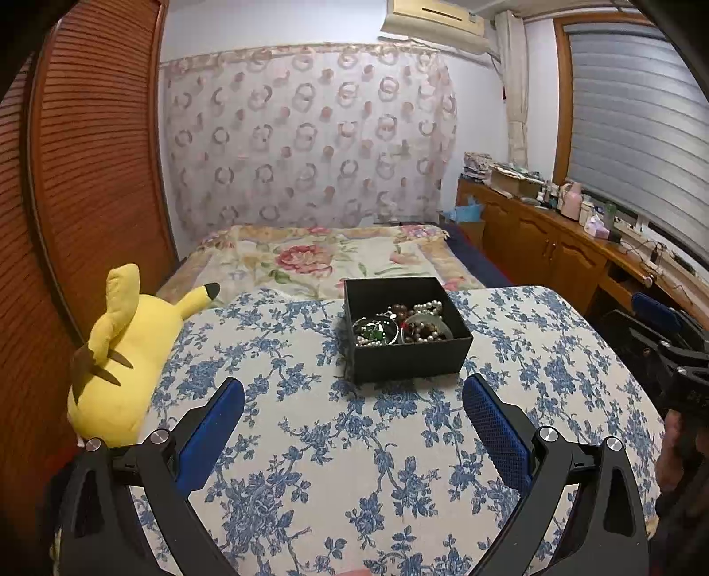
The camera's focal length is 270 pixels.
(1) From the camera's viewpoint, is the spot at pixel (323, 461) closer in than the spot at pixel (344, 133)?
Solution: yes
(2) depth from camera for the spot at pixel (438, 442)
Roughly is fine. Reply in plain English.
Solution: The camera depth at the spot at pixel (438, 442) is 0.2 meters.
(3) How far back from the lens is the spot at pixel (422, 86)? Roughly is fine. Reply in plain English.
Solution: In this image, the depth of the spot at pixel (422, 86) is roughly 1.6 meters.
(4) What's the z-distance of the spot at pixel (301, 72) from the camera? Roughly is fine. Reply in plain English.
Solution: In camera coordinates, the spot at pixel (301, 72) has a depth of 1.4 meters.
